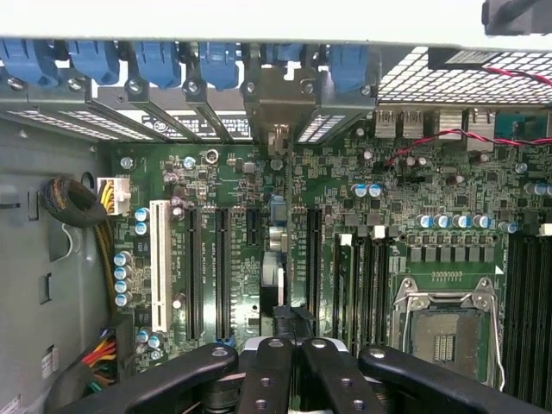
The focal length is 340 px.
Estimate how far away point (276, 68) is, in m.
0.117
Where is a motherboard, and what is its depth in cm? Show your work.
Pixel: (388, 246)
Opposite edges: (115, 240), (507, 259)
Apparent size = √((507 − 115)² + (259 − 240)²) = 392 px
Real size ≈ 27.4 cm
Depth = focal length × real size ÷ apparent size = 340 × 27.4 ÷ 392 = 23.8 cm
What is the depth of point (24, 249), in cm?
15.7
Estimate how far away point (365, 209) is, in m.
0.233
